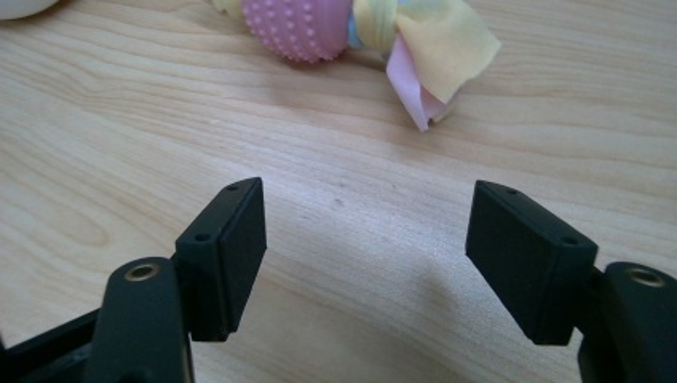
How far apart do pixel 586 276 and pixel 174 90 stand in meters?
0.168

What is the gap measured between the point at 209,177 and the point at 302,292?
60mm

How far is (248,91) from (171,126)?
0.037 meters

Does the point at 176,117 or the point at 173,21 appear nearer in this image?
the point at 176,117

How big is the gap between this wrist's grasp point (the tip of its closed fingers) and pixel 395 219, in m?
0.021

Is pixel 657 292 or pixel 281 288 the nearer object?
pixel 657 292

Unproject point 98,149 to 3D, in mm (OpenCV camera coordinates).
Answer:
(-102, -18, 146)

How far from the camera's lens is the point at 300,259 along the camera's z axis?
0.401 feet

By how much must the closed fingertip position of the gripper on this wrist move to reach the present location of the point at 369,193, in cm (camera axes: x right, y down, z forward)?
(0.3, -0.5, 2.1)

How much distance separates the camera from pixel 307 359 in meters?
0.107

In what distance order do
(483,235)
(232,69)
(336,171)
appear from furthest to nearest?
(232,69) → (336,171) → (483,235)

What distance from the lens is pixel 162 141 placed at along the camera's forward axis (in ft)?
0.484

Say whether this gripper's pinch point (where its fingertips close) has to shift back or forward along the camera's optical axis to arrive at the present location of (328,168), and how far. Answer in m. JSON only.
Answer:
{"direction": "forward", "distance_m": 0.027}

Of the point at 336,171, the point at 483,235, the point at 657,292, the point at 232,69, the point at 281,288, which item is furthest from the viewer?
the point at 232,69

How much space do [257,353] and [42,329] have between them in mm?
72

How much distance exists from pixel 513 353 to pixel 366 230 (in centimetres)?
6.0

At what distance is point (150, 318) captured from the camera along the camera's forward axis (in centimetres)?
5.4

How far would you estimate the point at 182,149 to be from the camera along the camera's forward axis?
145mm

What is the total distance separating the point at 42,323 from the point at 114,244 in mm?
31

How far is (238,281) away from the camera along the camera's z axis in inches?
2.98

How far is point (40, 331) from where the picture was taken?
4.41 inches

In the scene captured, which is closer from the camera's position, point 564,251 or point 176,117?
point 564,251

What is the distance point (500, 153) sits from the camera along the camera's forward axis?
141 millimetres

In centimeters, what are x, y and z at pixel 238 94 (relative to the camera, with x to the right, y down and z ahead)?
(-4.5, -4.4, 15.9)

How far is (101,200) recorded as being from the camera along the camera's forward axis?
13.5cm

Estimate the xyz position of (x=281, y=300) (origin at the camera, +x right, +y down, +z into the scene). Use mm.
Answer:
(-19, 37, 116)

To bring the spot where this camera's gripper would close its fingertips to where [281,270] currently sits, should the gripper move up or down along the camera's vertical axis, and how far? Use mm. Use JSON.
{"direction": "down", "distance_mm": 21}
